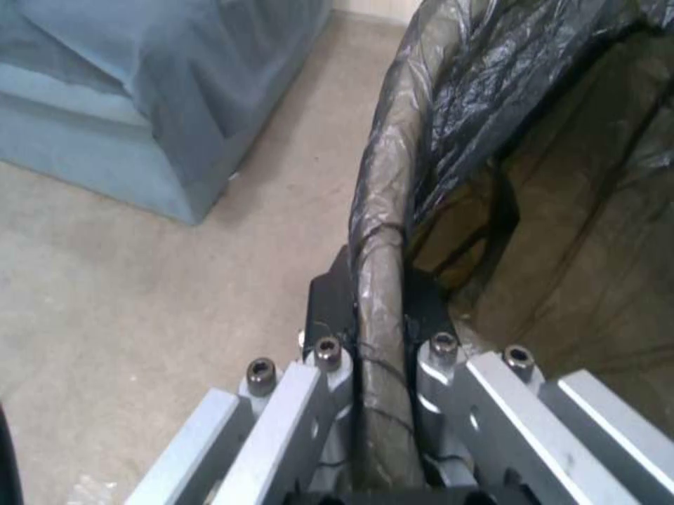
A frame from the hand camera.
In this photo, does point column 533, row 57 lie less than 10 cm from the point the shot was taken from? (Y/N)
N.
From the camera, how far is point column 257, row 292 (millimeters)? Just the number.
599
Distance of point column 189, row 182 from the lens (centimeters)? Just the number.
54.1
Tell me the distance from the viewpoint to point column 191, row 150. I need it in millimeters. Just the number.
512
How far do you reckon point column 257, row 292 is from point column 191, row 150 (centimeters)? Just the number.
20.2
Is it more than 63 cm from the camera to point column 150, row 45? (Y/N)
N.
